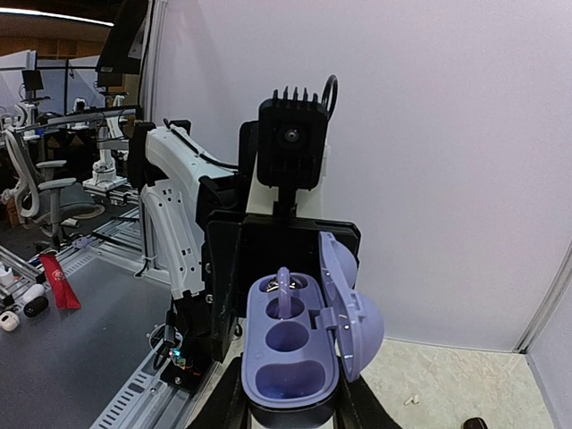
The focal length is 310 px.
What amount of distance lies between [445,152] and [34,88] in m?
3.75

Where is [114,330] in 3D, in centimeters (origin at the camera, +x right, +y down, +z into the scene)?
(-34.8, 23.6, 51.7)

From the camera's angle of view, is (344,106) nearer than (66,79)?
Yes

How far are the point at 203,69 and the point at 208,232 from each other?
1.677ft

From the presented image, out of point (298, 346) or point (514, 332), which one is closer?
point (298, 346)

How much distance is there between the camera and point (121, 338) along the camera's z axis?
50.4 centimetres

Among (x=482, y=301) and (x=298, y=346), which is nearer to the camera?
(x=298, y=346)

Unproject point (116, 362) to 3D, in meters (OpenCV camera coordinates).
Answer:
(-0.310, 0.270, 0.448)

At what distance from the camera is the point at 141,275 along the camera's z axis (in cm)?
70.6

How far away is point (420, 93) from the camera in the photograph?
0.49m

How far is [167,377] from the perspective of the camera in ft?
1.44

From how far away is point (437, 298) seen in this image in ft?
2.00

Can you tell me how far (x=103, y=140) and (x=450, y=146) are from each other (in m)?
0.85

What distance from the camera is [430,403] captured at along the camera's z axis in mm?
446

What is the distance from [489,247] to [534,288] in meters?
0.20

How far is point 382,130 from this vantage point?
0.53 meters

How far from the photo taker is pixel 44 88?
2726 mm
